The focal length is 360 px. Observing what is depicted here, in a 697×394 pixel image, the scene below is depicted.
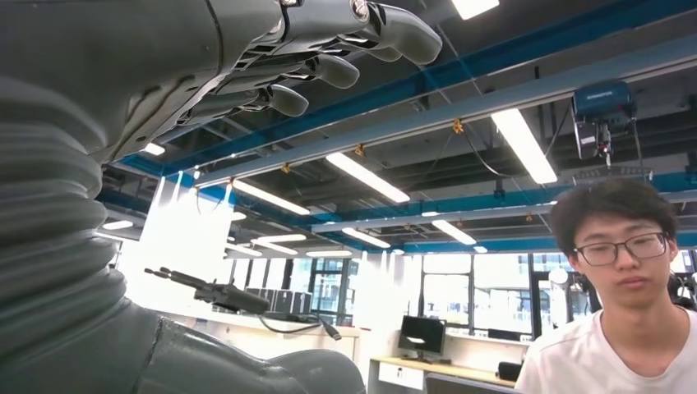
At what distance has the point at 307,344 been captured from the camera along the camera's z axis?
1.732 ft
